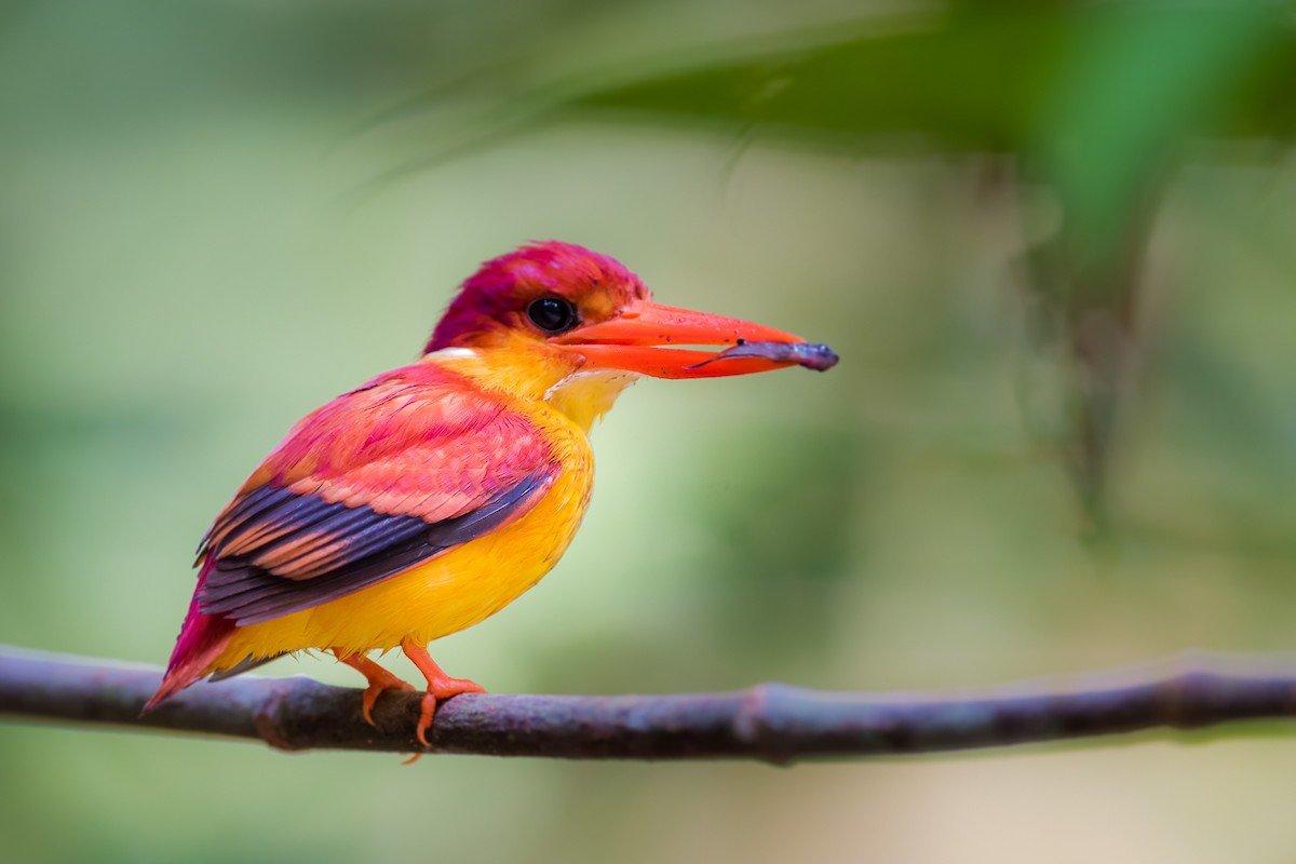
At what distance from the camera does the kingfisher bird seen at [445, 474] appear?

298 mm

